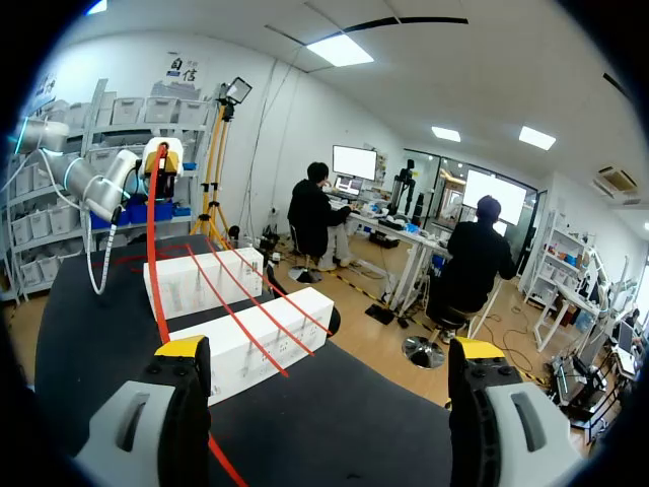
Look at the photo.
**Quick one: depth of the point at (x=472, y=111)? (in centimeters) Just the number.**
214.0

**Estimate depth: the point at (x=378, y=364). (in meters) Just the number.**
1.273

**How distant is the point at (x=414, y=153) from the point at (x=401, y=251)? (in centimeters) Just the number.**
293.1

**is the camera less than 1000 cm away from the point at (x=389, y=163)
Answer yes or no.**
yes

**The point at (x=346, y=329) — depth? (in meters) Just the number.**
1.582

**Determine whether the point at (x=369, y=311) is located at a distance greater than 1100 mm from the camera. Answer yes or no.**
yes

